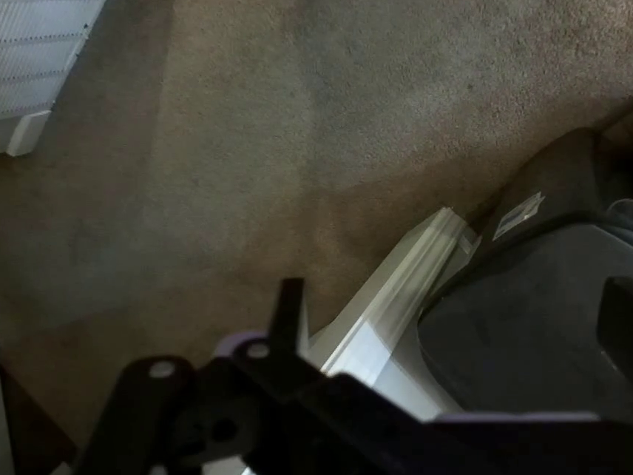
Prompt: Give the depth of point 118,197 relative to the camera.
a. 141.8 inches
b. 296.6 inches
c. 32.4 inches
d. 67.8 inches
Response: d.

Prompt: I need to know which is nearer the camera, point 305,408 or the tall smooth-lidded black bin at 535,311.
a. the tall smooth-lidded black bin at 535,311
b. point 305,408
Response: b.

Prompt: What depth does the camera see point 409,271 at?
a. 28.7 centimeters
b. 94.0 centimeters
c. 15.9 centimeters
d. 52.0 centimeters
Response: b.

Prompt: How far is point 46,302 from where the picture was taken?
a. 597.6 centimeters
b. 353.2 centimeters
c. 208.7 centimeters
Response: c.

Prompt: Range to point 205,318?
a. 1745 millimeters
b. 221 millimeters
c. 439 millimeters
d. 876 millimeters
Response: a.

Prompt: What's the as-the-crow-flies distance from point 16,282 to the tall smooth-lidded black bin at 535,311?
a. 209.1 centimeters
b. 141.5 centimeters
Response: a.

